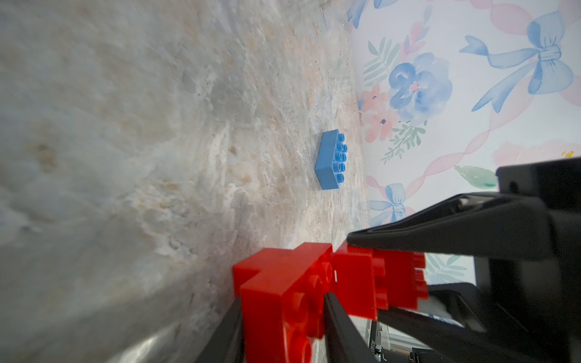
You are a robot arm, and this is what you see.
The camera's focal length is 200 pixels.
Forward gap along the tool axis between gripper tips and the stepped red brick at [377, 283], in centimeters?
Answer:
1.3 centimeters
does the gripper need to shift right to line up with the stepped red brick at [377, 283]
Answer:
yep
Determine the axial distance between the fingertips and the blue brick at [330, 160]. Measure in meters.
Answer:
0.139 meters
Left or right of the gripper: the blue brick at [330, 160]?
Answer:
right
